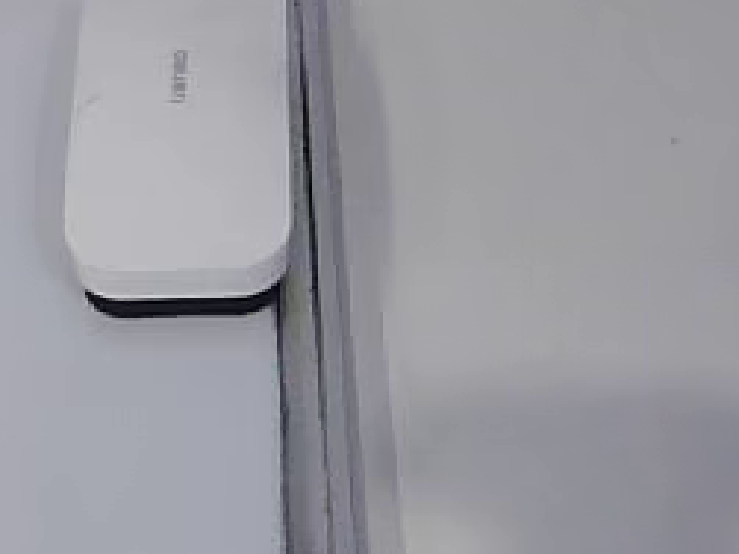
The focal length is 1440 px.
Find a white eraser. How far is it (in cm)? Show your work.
Location: (181, 207)
Edges: (69, 141), (290, 141)
Apparent size = 290 - 69 = 221 px
True size ≈ 6.0 cm
Depth = focal length · true size / apparent size = 1440 · 6.0 / 221 = 39.1 cm
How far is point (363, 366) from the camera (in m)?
0.389
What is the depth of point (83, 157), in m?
0.391
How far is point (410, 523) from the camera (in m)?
0.360
